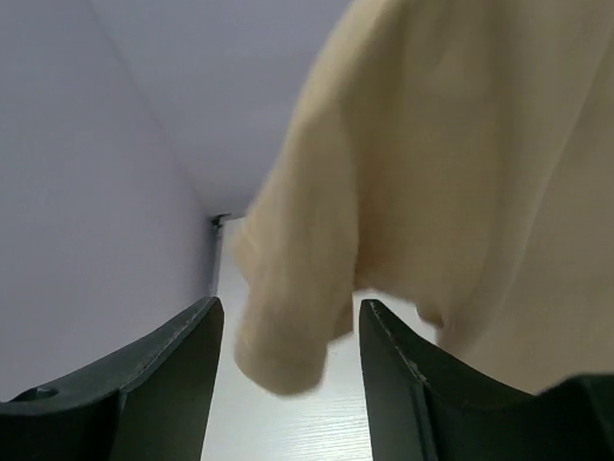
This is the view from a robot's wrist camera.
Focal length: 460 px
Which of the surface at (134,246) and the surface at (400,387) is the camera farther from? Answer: the surface at (134,246)
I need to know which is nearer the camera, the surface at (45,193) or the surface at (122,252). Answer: the surface at (45,193)
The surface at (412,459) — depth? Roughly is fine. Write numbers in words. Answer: seventy-three millimetres
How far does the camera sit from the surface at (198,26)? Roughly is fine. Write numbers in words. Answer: six hundred forty-four millimetres
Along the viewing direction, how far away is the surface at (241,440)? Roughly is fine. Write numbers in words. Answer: six hundred three millimetres
